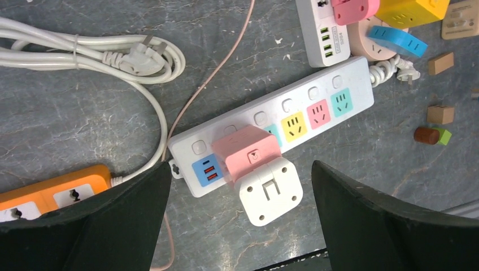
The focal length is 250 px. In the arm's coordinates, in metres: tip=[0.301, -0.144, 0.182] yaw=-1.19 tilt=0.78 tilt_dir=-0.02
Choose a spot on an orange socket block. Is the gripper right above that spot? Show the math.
Orange socket block: at (45, 193)
Spot straight below the gripper: (196, 131)
Error right in the picture: about -0.150 m
Error up in the picture: about -0.052 m
Picture right, in the arm's axes = (cos(yaw), sin(yaw)) = (cos(-1.19), sin(-1.19)) = (0.372, -0.928)
Picture up, in the arm's axes = (-sin(yaw), cos(yaw)) = (0.928, 0.372)
Move = error right * picture right + error up * picture up = -0.150 * (0.372, -0.928) + (-0.052) * (0.928, 0.372) = (-0.104, 0.120) m
New position = tip + move = (0.301, -0.144) + (-0.104, 0.120) = (0.197, -0.024) m
Length of the move = sqrt((-0.104)^2 + 0.120^2) = 0.159 m
Lined up (within 0.02 m)? 0.159 >= 0.02, so no
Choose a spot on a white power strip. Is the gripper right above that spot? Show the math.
White power strip: at (300, 110)
Spot straight below the gripper: (196, 131)
Error right in the picture: about 0.139 m
Error up in the picture: about 0.020 m
Picture right, in the arm's axes = (cos(yaw), sin(yaw)) = (cos(-1.19), sin(-1.19)) = (0.372, -0.928)
Picture up, in the arm's axes = (-sin(yaw), cos(yaw)) = (0.928, 0.372)
Move = error right * picture right + error up * picture up = 0.139 * (0.372, -0.928) + 0.020 * (0.928, 0.372) = (0.070, -0.122) m
New position = tip + move = (0.301, -0.144) + (0.070, -0.122) = (0.371, -0.266) m
Length of the move = sqrt(0.070^2 + (-0.122)^2) = 0.141 m
Lined up (within 0.02 m)? 0.141 >= 0.02, so no
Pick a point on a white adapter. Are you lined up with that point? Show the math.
White adapter: at (325, 35)
Spot straight below the gripper: (196, 131)
Error right in the picture: about 0.172 m
Error up in the picture: about 0.117 m
Picture right, in the arm's axes = (cos(yaw), sin(yaw)) = (cos(-1.19), sin(-1.19)) = (0.372, -0.928)
Picture up, in the arm's axes = (-sin(yaw), cos(yaw)) = (0.928, 0.372)
Move = error right * picture right + error up * picture up = 0.172 * (0.372, -0.928) + 0.117 * (0.928, 0.372) = (0.173, -0.116) m
New position = tip + move = (0.301, -0.144) + (0.173, -0.116) = (0.474, -0.260) m
Length of the move = sqrt(0.173^2 + (-0.116)^2) = 0.208 m
Lined up (within 0.02 m)? 0.208 >= 0.02, so no
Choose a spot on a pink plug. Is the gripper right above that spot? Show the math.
Pink plug: at (353, 11)
Spot straight below the gripper: (196, 131)
Error right in the picture: about 0.182 m
Error up in the picture: about 0.138 m
Picture right, in the arm's axes = (cos(yaw), sin(yaw)) = (cos(-1.19), sin(-1.19)) = (0.372, -0.928)
Picture up, in the arm's axes = (-sin(yaw), cos(yaw)) = (0.928, 0.372)
Move = error right * picture right + error up * picture up = 0.182 * (0.372, -0.928) + 0.138 * (0.928, 0.372) = (0.196, -0.118) m
New position = tip + move = (0.301, -0.144) + (0.196, -0.118) = (0.497, -0.262) m
Length of the move = sqrt(0.196^2 + (-0.118)^2) = 0.229 m
Lined up (within 0.02 m)? 0.229 >= 0.02, so no
